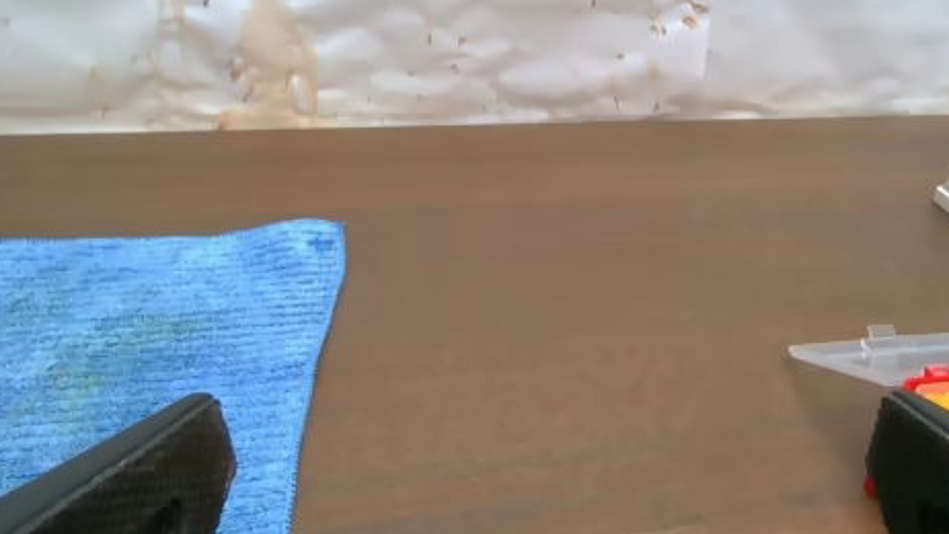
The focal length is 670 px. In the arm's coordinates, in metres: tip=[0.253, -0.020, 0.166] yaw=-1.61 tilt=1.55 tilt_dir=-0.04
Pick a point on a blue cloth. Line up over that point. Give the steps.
Blue cloth: at (58, 333)
Spot straight below the gripper: below the picture
Offset right in the picture ≈ -0.256 m
Offset up in the picture ≈ 0.186 m
Picture right, in the arm's axes = (cos(yaw), sin(yaw)) = (cos(-1.61), sin(-1.61)) = (-0.039, -0.999)
Picture up, in the arm's axes = (-sin(yaw), cos(yaw)) = (0.999, -0.039)
Move = offset right × picture right + offset up × picture up = -0.256 × (-0.039, -0.999) + 0.186 × (0.999, -0.039) = (0.196, 0.248) m
New position = tip + move = (0.253, -0.020) + (0.196, 0.248) = (0.449, 0.228) m
Length of the move = √(0.196² + 0.248²) = 0.316 m
Lined up before the move (within 0.02 m)? 0.316 ≥ 0.02, so no
